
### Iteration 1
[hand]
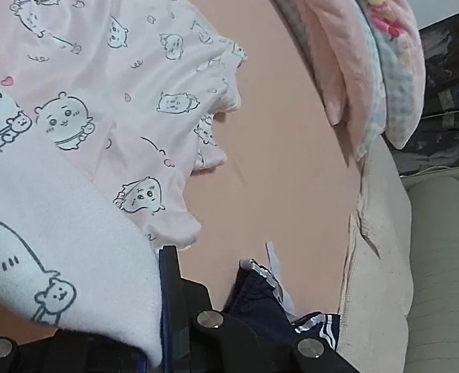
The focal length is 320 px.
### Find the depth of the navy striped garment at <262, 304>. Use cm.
29.6cm.


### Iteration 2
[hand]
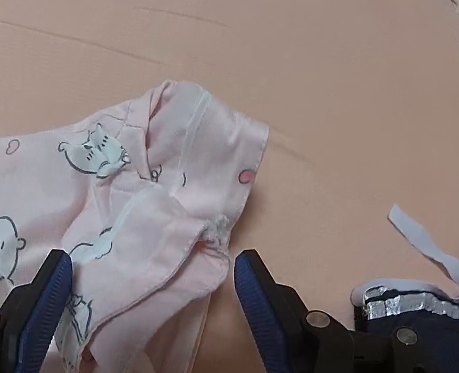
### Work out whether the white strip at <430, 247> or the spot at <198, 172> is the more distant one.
The white strip at <430, 247>.

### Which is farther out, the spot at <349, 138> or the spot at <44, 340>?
The spot at <349, 138>.

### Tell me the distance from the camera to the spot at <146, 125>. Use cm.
13.7cm.

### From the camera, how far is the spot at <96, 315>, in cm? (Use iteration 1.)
7.1cm.

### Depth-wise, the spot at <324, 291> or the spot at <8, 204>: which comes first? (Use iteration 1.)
The spot at <8, 204>.

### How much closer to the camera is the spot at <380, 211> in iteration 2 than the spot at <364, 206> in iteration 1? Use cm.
61.8cm.

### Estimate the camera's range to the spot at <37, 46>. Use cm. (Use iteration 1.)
18.6cm.

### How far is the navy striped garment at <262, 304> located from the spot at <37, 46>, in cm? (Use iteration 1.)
29.2cm.

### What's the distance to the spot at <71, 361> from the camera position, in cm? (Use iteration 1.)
5.8cm.

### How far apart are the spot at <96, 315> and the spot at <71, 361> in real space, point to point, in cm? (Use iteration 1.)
1.5cm.

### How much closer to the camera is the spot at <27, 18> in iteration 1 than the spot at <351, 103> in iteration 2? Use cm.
7.2cm.

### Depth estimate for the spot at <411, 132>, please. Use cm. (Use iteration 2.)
26.2cm.

